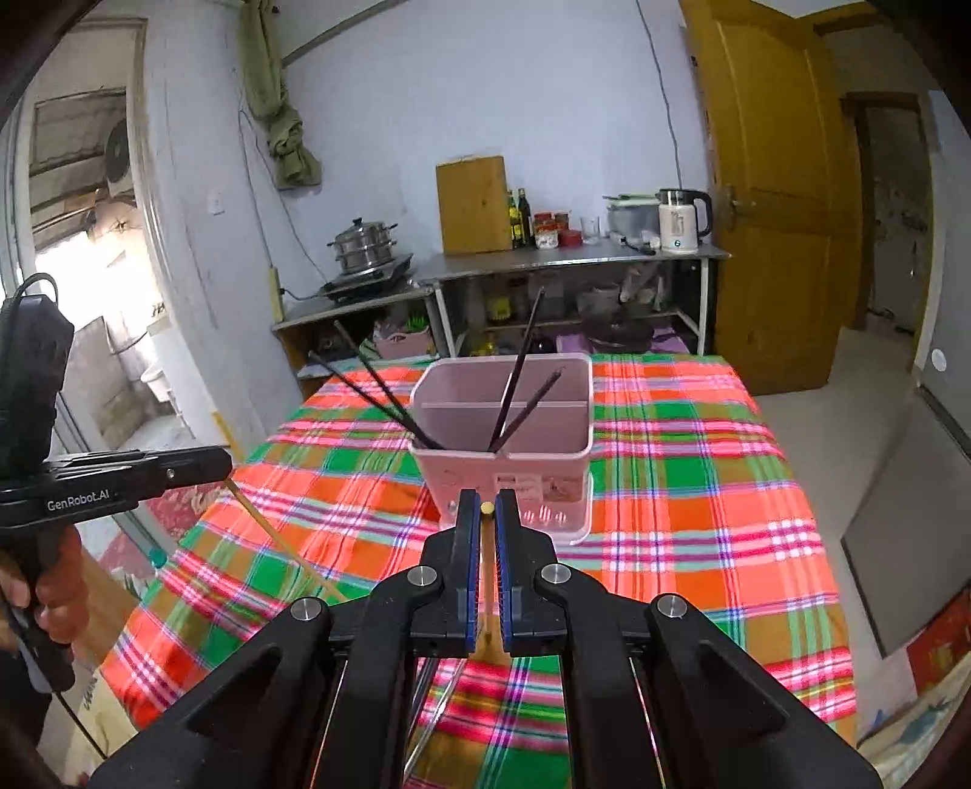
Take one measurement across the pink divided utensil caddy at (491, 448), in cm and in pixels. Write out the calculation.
True size ≈ 15.1 cm
Edge pixels: (410, 448), (592, 448)
Size in the image = 592 - 410 = 182 px
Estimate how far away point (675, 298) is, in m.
1.52
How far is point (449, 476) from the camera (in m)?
0.30
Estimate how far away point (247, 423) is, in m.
1.32
